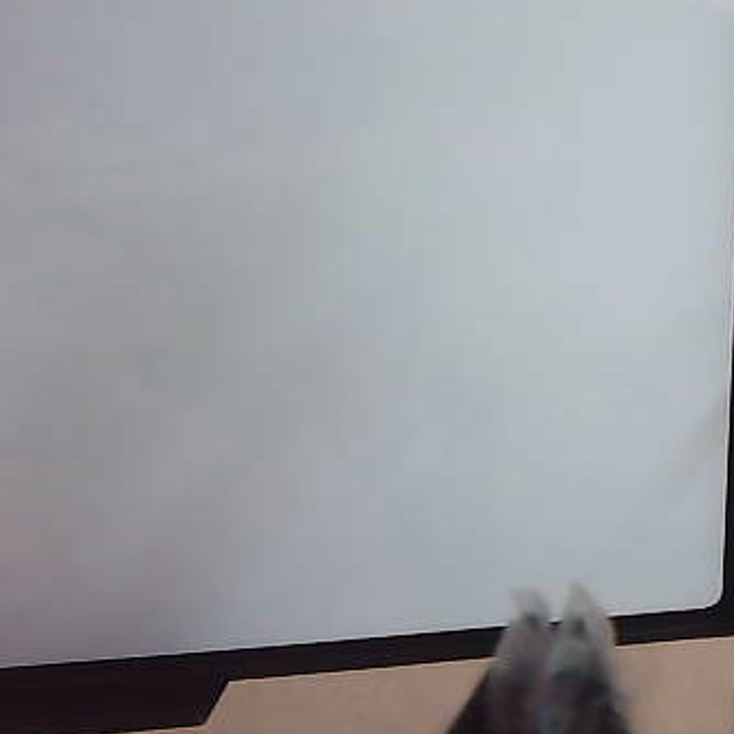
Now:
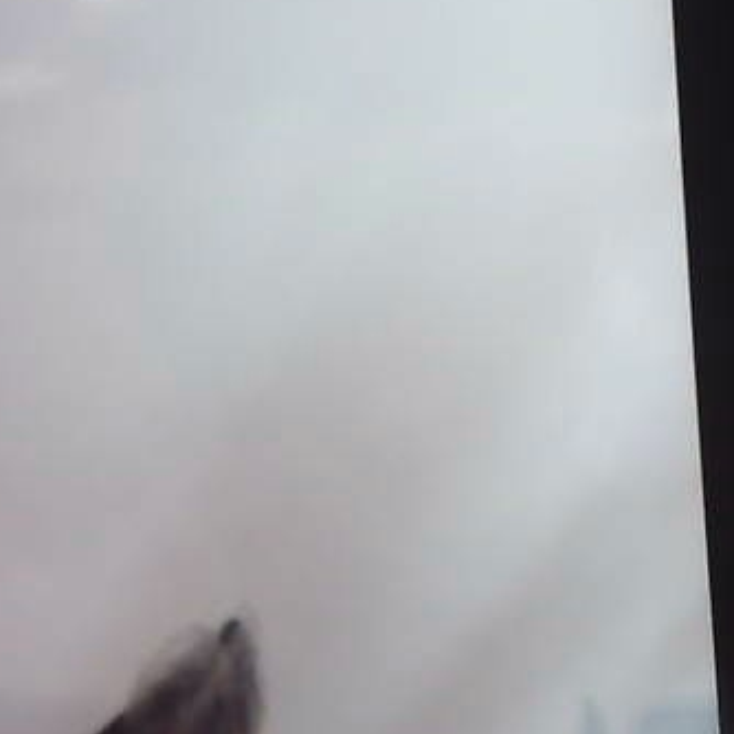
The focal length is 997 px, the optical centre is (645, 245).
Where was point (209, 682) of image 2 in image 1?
on the gripper
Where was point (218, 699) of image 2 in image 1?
on the gripper
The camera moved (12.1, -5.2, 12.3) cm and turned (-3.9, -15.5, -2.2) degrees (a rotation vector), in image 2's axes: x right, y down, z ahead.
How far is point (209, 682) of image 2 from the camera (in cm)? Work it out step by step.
In image 1: it moves with the camera, so can't triangulate
Estimated depth ≈ 8.6 cm
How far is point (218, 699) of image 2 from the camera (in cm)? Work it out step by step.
In image 1: it moves with the camera, so can't triangulate
Estimated depth ≈ 8.7 cm
